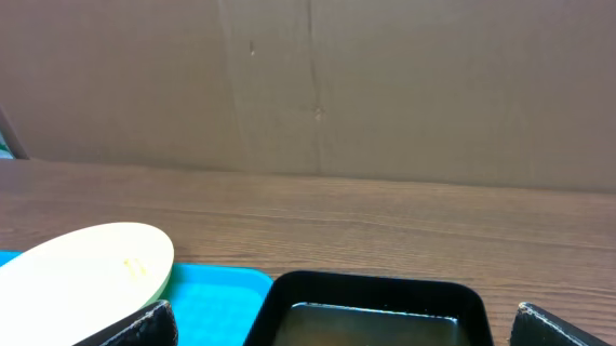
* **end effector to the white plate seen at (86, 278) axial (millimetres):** 235
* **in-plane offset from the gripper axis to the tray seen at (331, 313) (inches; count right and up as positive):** (-0.4, -6.9)
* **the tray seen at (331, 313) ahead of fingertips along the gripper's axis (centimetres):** 18.7
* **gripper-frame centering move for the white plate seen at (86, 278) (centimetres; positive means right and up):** (-28.3, -17.5)
